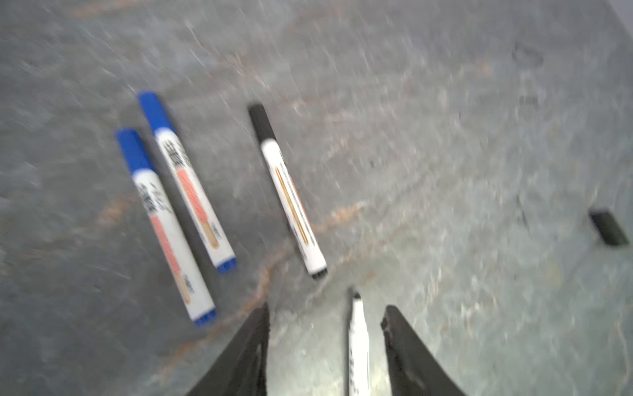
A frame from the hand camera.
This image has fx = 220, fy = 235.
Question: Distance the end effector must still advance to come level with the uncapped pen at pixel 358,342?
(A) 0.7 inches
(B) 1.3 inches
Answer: (B) 1.3 inches

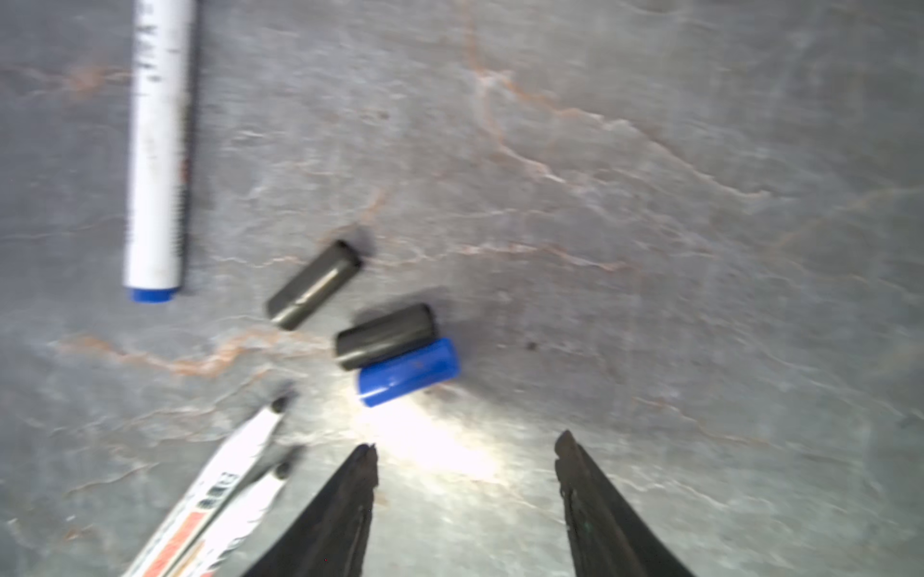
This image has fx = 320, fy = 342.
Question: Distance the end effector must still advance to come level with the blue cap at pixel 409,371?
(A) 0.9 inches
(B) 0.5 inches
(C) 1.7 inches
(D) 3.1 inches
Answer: (A) 0.9 inches

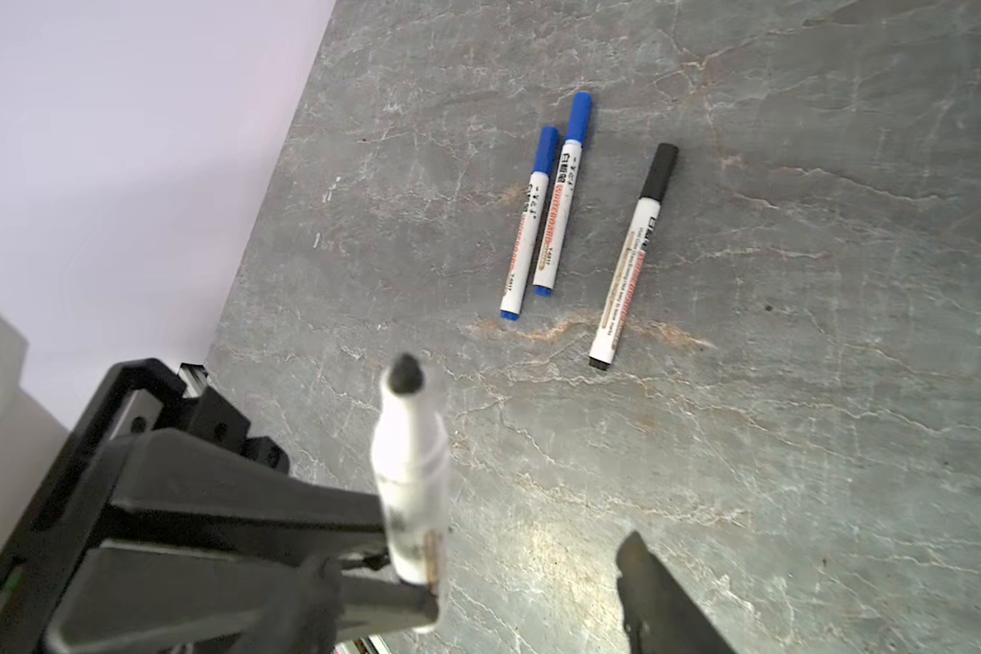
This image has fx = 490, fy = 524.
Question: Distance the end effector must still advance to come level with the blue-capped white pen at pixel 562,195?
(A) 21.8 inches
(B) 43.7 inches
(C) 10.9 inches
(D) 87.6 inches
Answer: (C) 10.9 inches

